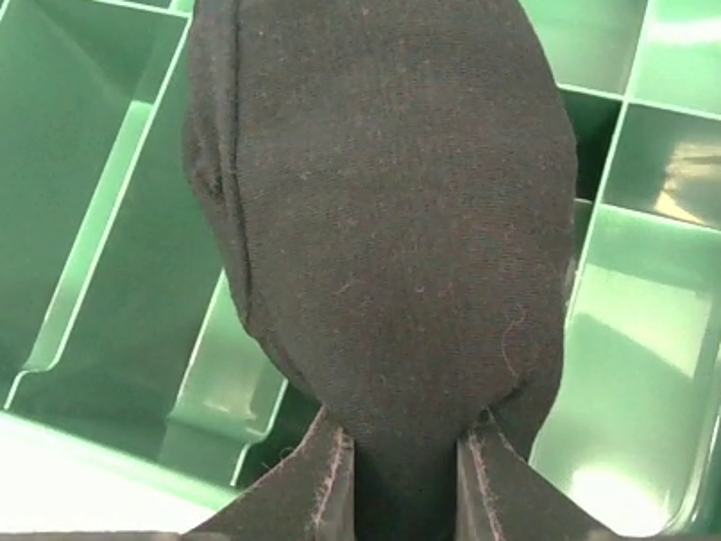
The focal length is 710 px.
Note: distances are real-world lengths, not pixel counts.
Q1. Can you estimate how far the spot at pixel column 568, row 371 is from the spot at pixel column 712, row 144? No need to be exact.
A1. In the real scene, the spot at pixel column 712, row 144 and the spot at pixel column 568, row 371 are separated by 78 millimetres, point to point.

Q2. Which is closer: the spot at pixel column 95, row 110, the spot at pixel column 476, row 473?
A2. Of the two, the spot at pixel column 95, row 110 and the spot at pixel column 476, row 473, the one nearest the camera is the spot at pixel column 476, row 473.

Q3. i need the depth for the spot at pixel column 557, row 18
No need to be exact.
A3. The z-distance from the camera to the spot at pixel column 557, row 18 is 250 millimetres.

